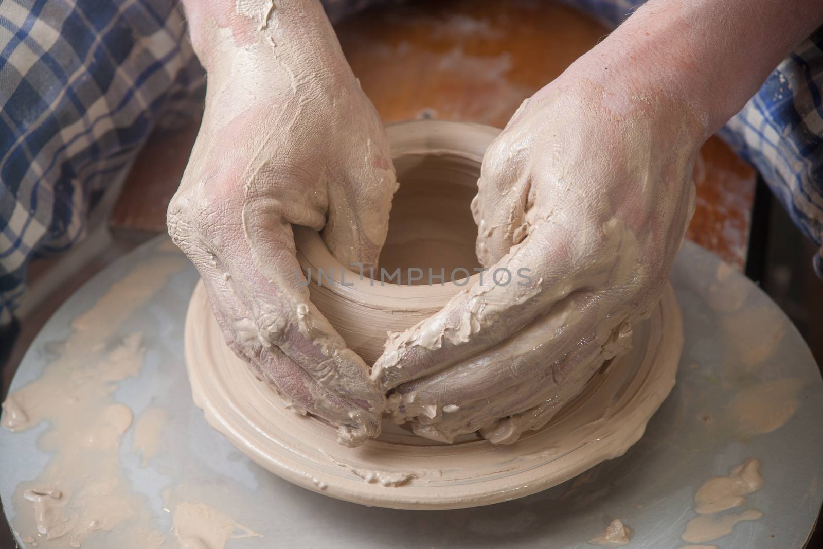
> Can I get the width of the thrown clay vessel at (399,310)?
Roughly 20.5 cm.
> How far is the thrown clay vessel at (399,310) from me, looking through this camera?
I'd estimate 44.2 cm.
